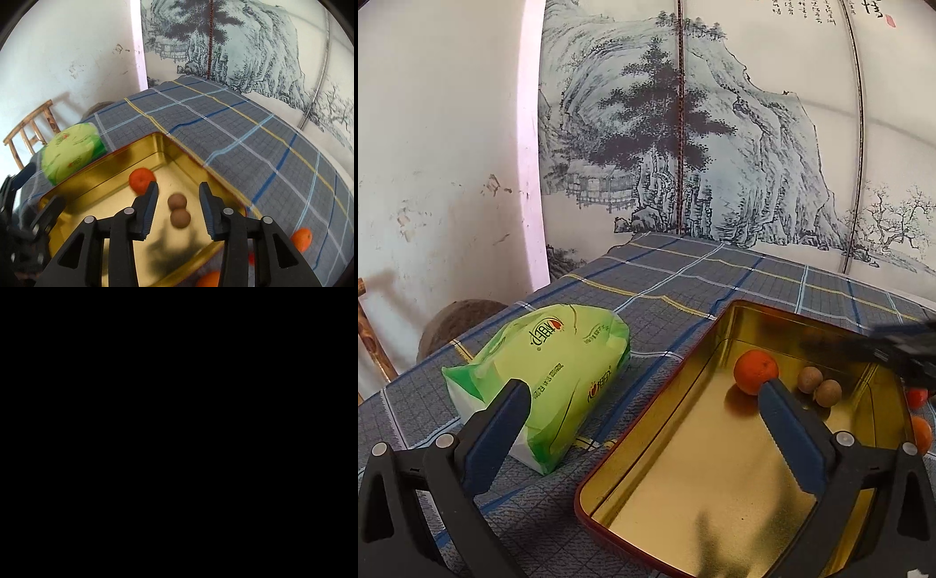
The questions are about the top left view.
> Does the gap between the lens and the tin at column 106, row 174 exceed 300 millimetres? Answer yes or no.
No.
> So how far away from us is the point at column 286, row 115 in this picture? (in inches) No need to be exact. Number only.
17
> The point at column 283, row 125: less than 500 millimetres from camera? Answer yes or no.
Yes.
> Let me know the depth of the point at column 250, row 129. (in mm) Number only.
297
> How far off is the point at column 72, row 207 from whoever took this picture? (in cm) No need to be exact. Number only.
16
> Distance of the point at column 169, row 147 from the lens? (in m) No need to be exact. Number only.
0.21
